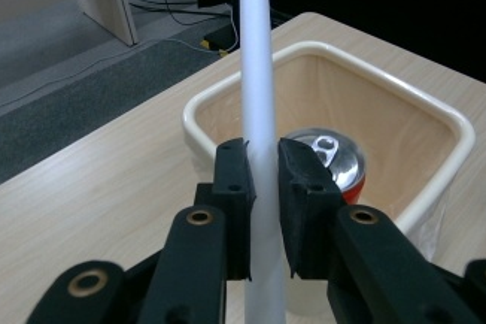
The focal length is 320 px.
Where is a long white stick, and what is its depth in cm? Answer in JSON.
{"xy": [260, 78], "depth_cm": 11.8}
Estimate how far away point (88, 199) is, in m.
0.355
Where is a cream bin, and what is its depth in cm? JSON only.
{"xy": [445, 115], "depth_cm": 23.0}
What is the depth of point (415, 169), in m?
0.270
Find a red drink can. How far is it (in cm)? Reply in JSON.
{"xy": [334, 159], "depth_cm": 19.2}
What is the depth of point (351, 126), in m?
0.306
